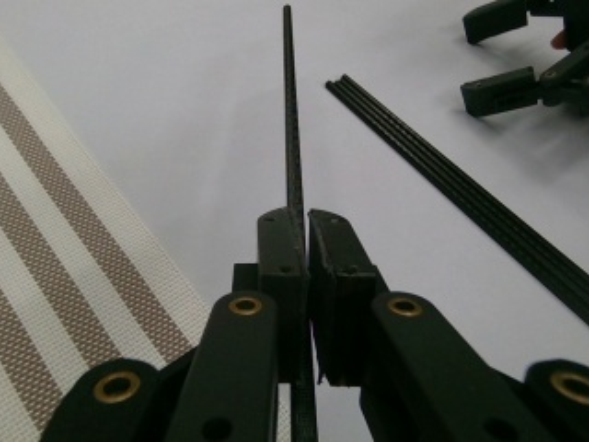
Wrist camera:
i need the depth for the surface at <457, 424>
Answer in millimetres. I'd say 49 millimetres.
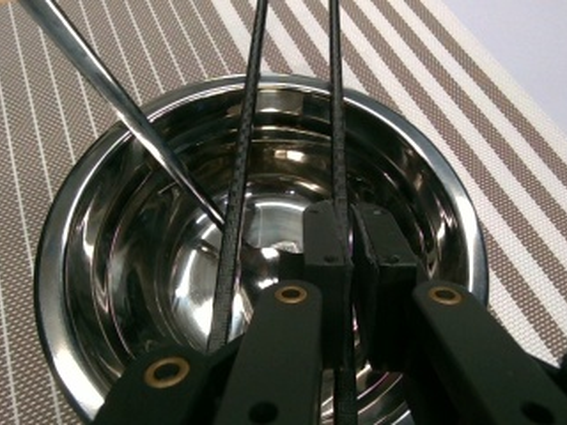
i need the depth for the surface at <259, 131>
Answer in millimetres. I'd say 161 millimetres.
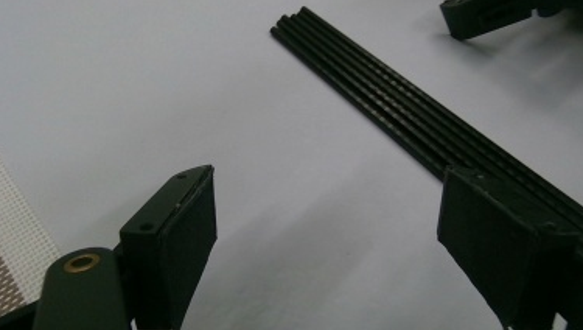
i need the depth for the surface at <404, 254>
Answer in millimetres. I'd say 130 millimetres.
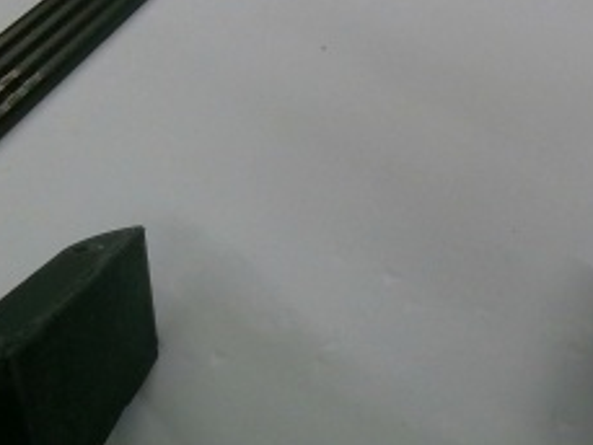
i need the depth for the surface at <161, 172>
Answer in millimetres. I'd say 119 millimetres.
